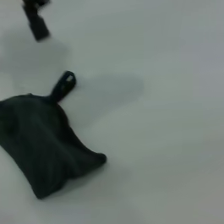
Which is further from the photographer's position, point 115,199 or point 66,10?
point 66,10

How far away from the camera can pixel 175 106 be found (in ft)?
1.757

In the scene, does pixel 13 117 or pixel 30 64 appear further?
pixel 30 64

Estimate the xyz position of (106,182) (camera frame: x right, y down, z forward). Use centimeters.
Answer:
(-0.4, 6.2, 45.2)

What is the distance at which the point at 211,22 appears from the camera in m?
0.668

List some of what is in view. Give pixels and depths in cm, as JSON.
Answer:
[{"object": "rag", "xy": [38, 142], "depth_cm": 46.8}]

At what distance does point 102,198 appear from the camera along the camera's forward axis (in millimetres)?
438

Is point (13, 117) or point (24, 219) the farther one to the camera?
point (13, 117)

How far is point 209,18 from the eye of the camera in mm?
675

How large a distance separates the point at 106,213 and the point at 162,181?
0.062 meters

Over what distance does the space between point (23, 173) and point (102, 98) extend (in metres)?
0.135

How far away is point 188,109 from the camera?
0.531 metres

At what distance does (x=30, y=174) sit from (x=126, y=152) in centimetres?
9.4

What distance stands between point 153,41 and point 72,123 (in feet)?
0.584

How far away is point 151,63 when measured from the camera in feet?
1.964

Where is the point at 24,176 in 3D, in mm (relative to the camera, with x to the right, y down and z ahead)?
(-79, 58, 460)

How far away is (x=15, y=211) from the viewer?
427 millimetres

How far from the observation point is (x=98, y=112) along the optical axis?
1.741 ft
